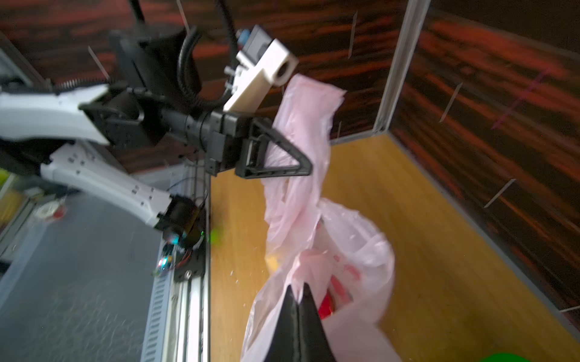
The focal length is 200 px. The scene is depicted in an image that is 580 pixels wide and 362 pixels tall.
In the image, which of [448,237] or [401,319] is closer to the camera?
[401,319]

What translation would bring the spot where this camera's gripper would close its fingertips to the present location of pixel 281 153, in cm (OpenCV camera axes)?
(-1.5, -7.7, 14.0)

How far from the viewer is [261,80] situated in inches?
8.50

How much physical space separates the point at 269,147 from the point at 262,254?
14.63 inches

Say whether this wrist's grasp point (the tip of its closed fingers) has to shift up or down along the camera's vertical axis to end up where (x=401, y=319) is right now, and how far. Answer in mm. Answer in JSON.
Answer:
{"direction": "down", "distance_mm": 229}

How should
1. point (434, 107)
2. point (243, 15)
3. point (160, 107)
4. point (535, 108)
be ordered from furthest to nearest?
1. point (434, 107)
2. point (243, 15)
3. point (535, 108)
4. point (160, 107)

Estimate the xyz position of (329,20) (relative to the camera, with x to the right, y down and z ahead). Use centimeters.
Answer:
(9.4, -42.1, 57.6)

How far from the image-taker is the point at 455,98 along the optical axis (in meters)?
0.555

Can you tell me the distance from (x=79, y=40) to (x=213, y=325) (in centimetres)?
67.3

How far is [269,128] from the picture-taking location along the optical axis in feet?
0.720

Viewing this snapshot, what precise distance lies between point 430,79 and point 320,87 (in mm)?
609

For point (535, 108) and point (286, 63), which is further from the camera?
point (535, 108)

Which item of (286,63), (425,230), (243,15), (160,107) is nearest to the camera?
(286,63)

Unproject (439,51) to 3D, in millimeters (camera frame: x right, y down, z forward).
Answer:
(405, -338, 575)

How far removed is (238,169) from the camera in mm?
236

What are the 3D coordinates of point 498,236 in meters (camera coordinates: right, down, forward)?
(0.524, 0.140, 0.526)

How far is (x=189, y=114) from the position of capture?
9.44 inches

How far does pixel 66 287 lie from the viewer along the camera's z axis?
1.621ft

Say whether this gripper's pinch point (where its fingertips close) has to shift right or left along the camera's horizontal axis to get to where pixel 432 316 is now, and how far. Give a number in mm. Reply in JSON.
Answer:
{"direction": "right", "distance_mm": 289}

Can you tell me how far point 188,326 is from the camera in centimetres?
43.6

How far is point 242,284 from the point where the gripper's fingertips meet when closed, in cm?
45.5

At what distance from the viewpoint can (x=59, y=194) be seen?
67.5cm

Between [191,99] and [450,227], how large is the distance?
26.24 inches

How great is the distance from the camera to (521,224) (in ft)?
1.539

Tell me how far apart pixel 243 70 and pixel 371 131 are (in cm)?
79.1

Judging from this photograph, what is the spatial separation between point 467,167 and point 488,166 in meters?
0.054

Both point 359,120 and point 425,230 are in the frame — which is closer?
point 425,230
